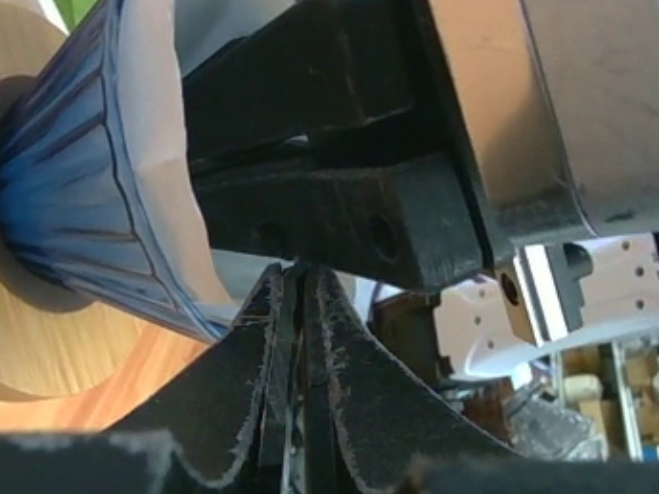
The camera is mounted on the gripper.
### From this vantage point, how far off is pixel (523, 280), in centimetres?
14.3cm.

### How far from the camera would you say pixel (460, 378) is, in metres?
0.579m.

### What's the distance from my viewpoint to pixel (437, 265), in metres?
0.132m.

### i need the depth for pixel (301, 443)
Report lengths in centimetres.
8.1cm.

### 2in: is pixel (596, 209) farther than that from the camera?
Yes.

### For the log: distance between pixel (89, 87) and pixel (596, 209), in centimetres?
10.2cm.

